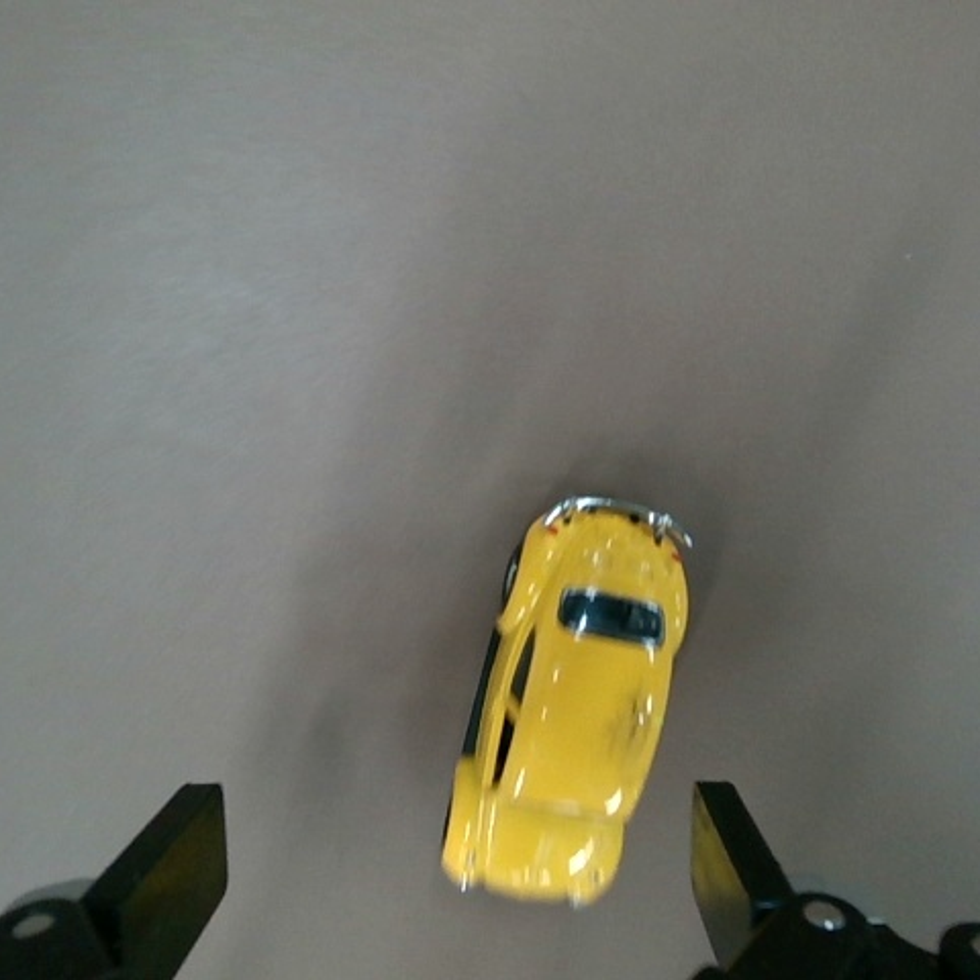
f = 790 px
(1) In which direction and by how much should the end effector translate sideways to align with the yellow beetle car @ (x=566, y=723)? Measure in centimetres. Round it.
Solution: 2 centimetres to the right
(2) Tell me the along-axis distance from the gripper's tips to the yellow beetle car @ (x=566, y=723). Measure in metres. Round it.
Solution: Approx. 0.02 metres
